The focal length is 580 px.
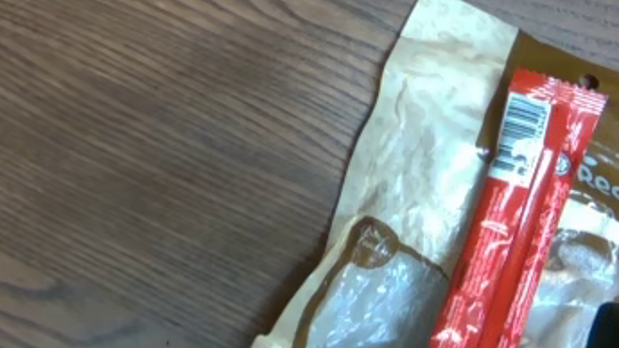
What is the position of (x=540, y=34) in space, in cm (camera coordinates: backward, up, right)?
(-25.4, 6.0, 9.9)

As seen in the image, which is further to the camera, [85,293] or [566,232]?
[85,293]

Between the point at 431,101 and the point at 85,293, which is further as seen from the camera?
the point at 85,293

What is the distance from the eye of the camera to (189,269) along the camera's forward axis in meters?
0.260

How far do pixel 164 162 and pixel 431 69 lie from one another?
0.402 ft

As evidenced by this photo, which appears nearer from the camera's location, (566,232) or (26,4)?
(566,232)

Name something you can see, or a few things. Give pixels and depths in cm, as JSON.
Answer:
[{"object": "brown pouch", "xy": [431, 167], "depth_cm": 23.6}, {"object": "red stick packet", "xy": [512, 257], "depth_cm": 22.0}]

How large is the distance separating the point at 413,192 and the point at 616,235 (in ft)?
0.249

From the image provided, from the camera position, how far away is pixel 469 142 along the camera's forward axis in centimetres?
23.2

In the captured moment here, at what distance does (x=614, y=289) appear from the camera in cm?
23.5

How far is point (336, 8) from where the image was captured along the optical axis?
0.252m

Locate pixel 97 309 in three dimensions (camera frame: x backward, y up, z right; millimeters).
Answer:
(-261, -61, -96)

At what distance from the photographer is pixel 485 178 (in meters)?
0.229

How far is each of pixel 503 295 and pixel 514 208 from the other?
31mm

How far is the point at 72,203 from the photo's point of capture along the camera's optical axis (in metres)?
0.258

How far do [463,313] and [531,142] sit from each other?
0.068m

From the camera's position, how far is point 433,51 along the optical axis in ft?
0.815

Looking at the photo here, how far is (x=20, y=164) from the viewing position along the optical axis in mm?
257
